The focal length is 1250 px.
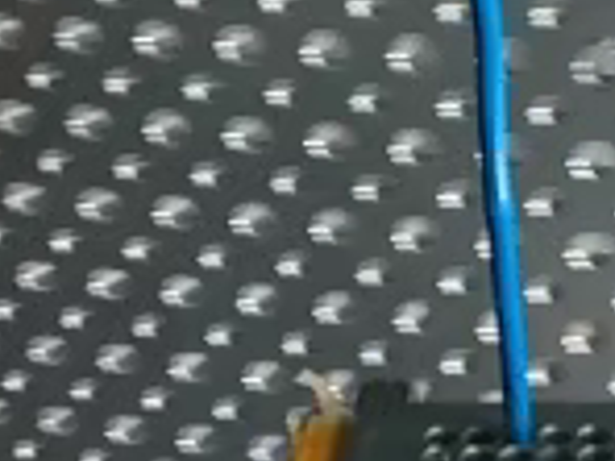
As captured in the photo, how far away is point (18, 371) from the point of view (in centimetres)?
34.0

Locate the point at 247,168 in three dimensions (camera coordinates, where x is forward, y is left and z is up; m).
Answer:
(0.290, 0.013, 0.014)

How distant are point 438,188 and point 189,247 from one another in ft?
0.22

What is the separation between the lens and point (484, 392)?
0.28 metres

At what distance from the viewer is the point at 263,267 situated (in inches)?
11.70

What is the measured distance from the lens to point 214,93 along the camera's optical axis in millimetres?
287

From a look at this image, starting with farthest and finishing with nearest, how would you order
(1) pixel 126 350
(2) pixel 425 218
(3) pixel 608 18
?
(1) pixel 126 350 → (2) pixel 425 218 → (3) pixel 608 18

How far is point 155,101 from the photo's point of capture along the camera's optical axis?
0.966ft

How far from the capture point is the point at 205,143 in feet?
0.96

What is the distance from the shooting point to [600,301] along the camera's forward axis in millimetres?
262

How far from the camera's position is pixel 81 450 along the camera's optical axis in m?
0.34

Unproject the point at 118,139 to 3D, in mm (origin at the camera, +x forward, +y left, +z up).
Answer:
(302, 43, 21)

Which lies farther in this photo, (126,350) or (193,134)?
(126,350)

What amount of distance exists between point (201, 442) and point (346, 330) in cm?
5.7

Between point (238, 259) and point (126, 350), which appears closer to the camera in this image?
point (238, 259)

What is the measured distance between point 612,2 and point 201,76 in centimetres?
9.5

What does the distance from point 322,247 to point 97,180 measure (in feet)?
0.19

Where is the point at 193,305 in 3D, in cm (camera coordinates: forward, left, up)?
(30.9, 2.7, -1.8)

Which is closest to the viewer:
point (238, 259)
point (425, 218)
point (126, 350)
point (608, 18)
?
point (608, 18)

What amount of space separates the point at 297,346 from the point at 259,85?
64mm

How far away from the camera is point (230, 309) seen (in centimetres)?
30.5

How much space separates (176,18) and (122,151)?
0.119ft

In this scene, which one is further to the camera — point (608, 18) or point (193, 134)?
point (193, 134)
